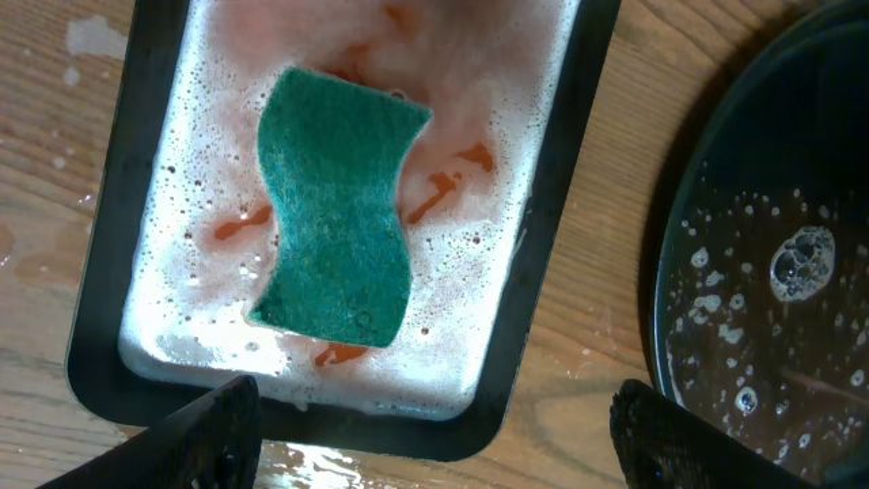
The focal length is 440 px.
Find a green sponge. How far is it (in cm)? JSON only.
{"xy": [340, 129], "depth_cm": 19.2}
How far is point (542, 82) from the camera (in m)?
0.231
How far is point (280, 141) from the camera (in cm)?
18.9
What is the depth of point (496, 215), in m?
0.236
